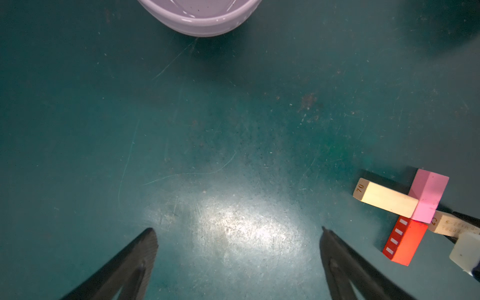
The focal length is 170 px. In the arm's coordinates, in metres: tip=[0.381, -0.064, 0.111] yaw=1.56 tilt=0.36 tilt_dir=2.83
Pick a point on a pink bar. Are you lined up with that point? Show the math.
Pink bar: at (429, 184)
Going straight down, the gripper lands at: (229, 182)
Gap right in the picture: about 0.237 m
Gap up in the picture: about -0.007 m
Picture right, in the arm's axes = (cos(yaw), sin(yaw)) = (cos(1.56), sin(1.56)) = (0.011, 1.000)
Picture up, in the arm's axes = (-sin(yaw), cos(yaw)) = (-1.000, 0.011)
Move = gap right * picture right + gap up * picture up = 0.237 * (0.011, 1.000) + (-0.007) * (-1.000, 0.011) = (0.010, 0.237) m
Goal = tip + move = (0.381, -0.064) + (0.010, 0.237) = (0.391, 0.173) m
Length of the move = sqrt(0.010^2 + 0.237^2) = 0.237 m
Lined up (within 0.02 m)? 0.237 >= 0.02, so no
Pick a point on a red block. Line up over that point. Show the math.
Red block: at (409, 230)
Going straight down, the gripper lands at: (229, 182)
Gap right in the picture: about 0.221 m
Gap up in the picture: about -0.063 m
Picture right, in the arm's axes = (cos(yaw), sin(yaw)) = (cos(1.56), sin(1.56)) = (0.011, 1.000)
Picture up, in the arm's axes = (-sin(yaw), cos(yaw)) = (-1.000, 0.011)
Move = gap right * picture right + gap up * picture up = 0.221 * (0.011, 1.000) + (-0.063) * (-1.000, 0.011) = (0.065, 0.220) m
Goal = tip + move = (0.381, -0.064) + (0.065, 0.220) = (0.446, 0.156) m
Length of the move = sqrt(0.065^2 + 0.220^2) = 0.229 m
Lined up before moving (within 0.02 m)? 0.229 >= 0.02, so no
